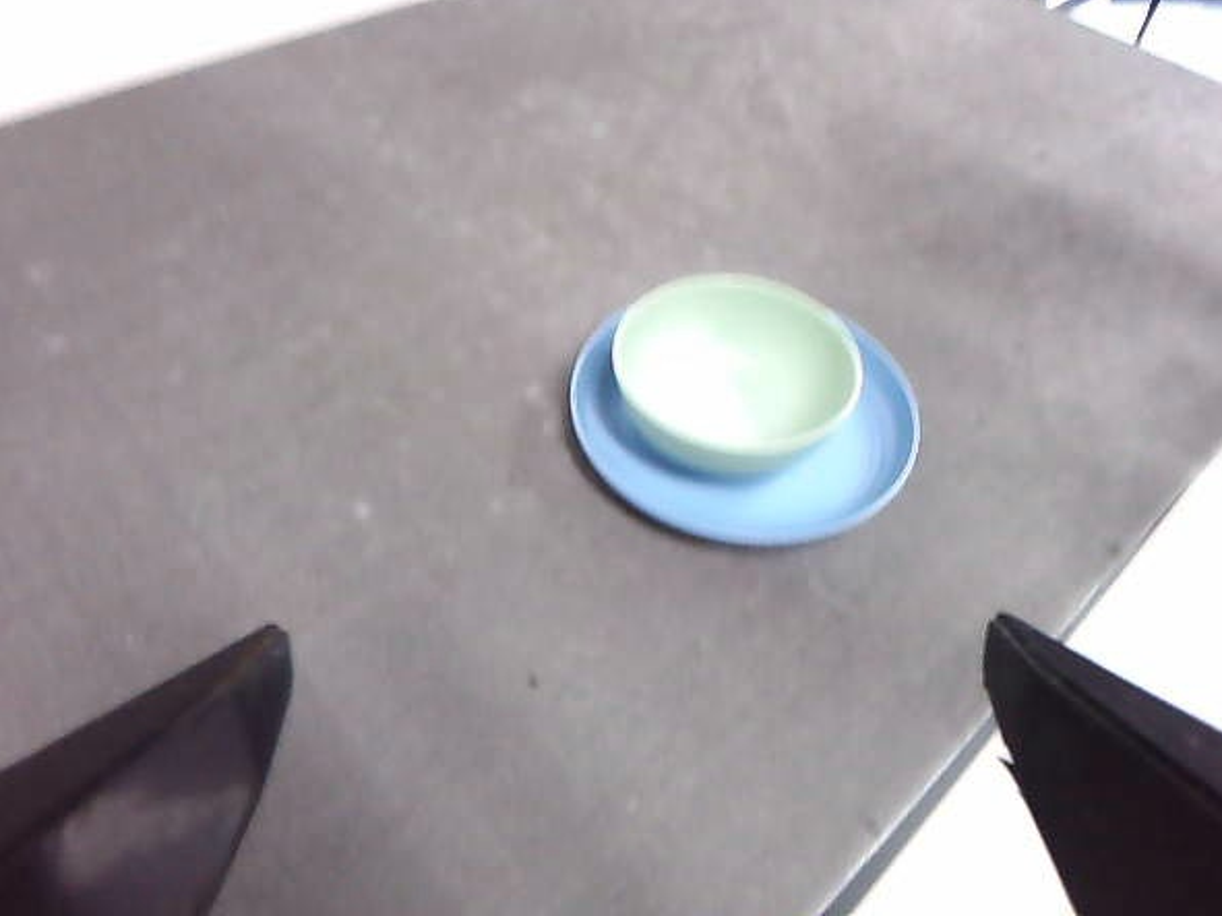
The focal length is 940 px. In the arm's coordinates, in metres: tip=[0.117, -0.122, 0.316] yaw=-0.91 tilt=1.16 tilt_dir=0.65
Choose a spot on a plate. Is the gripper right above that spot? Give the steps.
Plate: at (792, 505)
Where the gripper would land: below the picture
Gap right in the picture ~ 0.090 m
Gap up in the picture ~ 0.266 m
Picture right, in the arm's axes = (cos(yaw), sin(yaw)) = (cos(-0.91), sin(-0.91)) = (0.614, -0.790)
Picture up, in the arm's axes = (-sin(yaw), cos(yaw)) = (0.790, 0.614)
Move = gap right * picture right + gap up * picture up = 0.090 * (0.614, -0.790) + 0.266 * (0.790, 0.614) = (0.265, 0.092) m
Goal = tip + move = (0.117, -0.122) + (0.265, 0.092) = (0.382, -0.030) m
Length of the move = sqrt(0.265**2 + 0.092**2) = 0.281 m
Lined up (within 0.02 m)? 0.281 >= 0.02, so no
